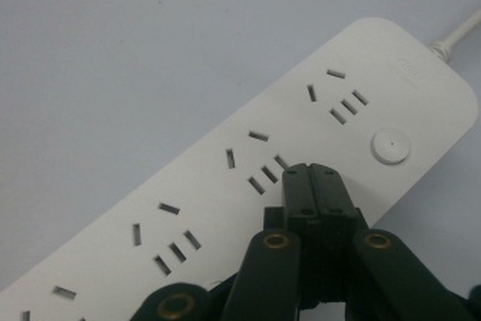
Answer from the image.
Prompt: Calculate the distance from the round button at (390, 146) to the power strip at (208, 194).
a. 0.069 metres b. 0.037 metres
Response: a.

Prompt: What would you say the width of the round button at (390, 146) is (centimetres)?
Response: 1.5 centimetres

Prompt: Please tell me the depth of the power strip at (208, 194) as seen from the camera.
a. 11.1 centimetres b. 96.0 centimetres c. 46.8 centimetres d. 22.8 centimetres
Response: a.

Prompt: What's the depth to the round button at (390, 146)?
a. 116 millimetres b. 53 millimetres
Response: a.

